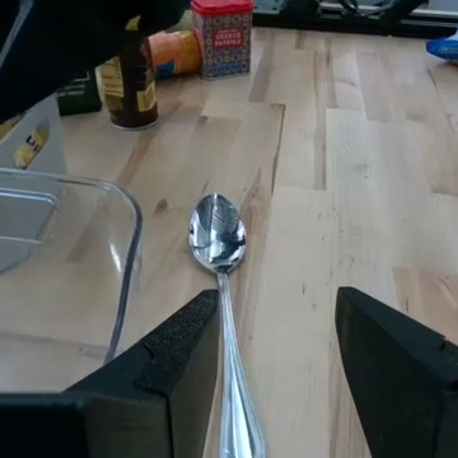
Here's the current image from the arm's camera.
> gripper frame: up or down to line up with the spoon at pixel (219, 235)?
down
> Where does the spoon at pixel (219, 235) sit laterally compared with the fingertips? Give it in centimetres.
2.5 to the left
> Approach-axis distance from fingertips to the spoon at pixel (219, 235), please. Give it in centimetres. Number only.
15.9
